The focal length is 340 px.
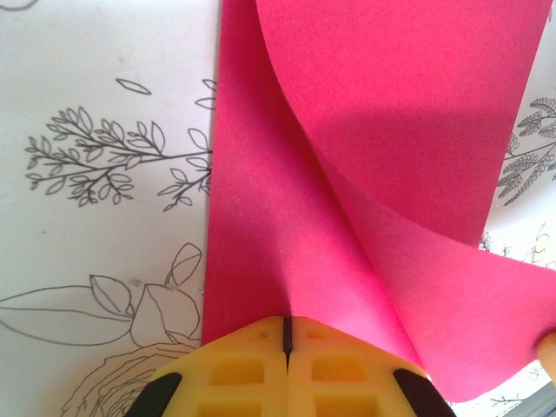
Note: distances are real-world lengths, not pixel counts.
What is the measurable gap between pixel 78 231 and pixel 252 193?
35 millimetres

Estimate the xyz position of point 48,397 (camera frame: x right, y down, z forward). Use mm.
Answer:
(-50, 40, 72)

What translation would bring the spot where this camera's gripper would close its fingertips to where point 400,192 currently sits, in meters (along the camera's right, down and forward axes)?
(0.032, -0.039, 0.002)

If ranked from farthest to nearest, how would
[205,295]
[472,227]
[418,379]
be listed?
[472,227]
[205,295]
[418,379]

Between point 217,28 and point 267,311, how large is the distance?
0.067 m

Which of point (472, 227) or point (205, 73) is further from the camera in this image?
point (472, 227)

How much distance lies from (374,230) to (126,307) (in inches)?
2.45

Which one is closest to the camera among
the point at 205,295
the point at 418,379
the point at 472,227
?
the point at 418,379

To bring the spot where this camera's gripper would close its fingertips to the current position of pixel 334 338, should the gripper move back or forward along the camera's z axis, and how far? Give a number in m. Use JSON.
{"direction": "back", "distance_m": 0.017}

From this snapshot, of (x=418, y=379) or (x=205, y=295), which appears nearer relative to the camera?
(x=418, y=379)

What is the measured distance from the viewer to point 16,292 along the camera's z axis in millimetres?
63

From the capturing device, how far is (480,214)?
4.52 inches

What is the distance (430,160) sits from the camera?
9.7 cm

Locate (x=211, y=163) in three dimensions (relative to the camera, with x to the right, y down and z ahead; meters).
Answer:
(-0.015, -0.010, 0.071)

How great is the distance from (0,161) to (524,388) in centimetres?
24.6

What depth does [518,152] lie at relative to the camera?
11.7 cm

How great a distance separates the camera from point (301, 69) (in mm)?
73

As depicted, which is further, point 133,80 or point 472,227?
point 472,227

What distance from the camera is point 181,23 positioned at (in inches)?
2.41

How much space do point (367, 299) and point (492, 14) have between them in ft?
0.283

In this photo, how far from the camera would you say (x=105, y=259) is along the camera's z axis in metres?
0.068

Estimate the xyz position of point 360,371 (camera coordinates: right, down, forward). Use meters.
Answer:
(0.016, 0.033, 0.069)

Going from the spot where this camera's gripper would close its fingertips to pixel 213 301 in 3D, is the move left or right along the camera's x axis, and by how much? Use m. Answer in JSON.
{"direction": "left", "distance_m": 0.018}

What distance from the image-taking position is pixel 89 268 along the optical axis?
2.65 inches

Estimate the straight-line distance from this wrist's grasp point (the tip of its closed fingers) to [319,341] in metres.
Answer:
0.020

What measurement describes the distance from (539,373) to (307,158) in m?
0.202

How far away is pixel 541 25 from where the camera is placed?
3.98 inches
